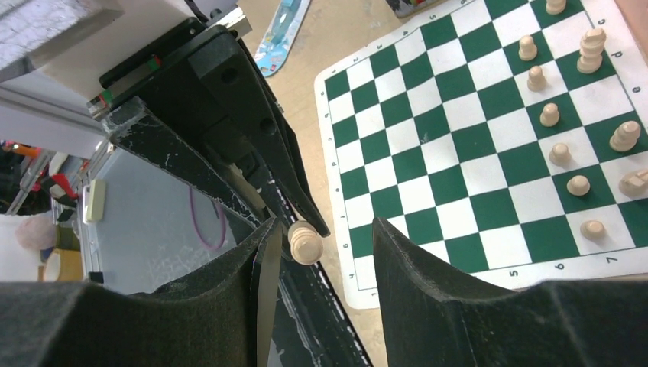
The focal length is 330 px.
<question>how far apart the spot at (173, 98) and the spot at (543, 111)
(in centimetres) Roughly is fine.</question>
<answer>About 31 centimetres.</answer>
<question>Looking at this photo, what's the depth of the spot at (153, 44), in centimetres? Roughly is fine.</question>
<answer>About 14 centimetres.</answer>
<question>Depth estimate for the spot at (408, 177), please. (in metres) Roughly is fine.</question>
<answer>About 0.38 metres.</answer>
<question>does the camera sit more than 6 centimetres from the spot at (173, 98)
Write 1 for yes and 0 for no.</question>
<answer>1</answer>
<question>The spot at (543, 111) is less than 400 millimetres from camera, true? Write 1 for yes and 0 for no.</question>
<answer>1</answer>
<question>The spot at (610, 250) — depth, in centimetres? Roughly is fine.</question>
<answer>About 27 centimetres.</answer>
